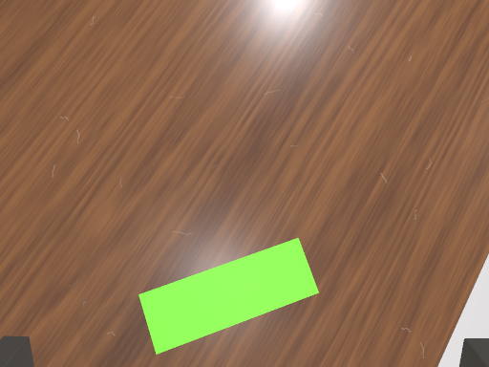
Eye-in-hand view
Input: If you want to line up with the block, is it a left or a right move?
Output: left
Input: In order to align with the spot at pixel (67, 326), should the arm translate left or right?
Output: left
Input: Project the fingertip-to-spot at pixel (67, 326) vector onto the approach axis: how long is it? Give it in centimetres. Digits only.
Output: 18.0
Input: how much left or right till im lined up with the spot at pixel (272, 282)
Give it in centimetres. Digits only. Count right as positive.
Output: +1.9
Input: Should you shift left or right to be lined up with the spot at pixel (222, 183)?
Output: left
